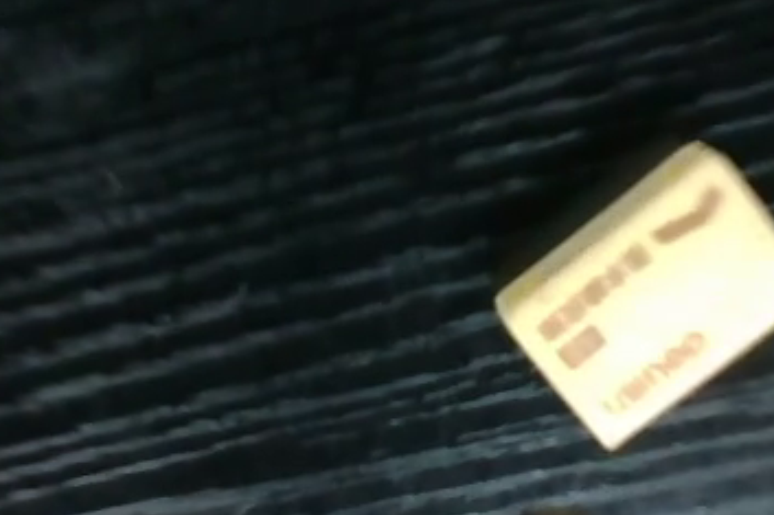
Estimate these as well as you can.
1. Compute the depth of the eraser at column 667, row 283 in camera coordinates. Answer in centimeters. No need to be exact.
16 centimeters
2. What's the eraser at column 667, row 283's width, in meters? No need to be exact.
0.03 meters
